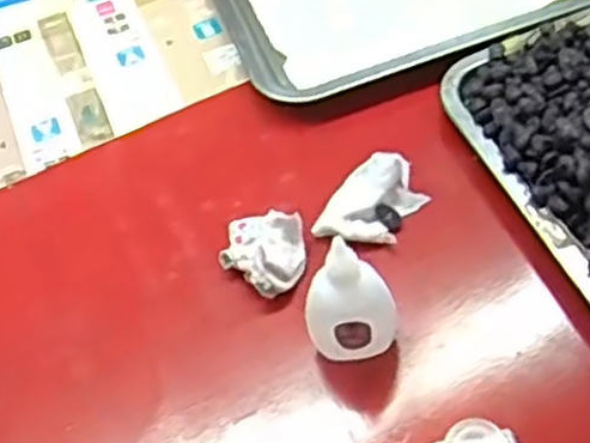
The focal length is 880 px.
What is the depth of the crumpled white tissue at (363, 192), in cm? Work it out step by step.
Opposite edges: (396, 152), (325, 238)
True size ≈ 6.7 cm
Size in pixels = √((396 − 325)² + (238 − 152)²) = 112 px
Distance = focal length × true size / size in pixels = 880 × 6.7 / 112 = 52.6 cm
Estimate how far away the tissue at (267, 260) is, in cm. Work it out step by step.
Opposite edges: (271, 210), (271, 299)
True size ≈ 5.1 cm
Size in pixels = 299 − 210 = 89 px
Distance = focal length × true size / size in pixels = 880 × 5.1 / 89 = 50.4 cm
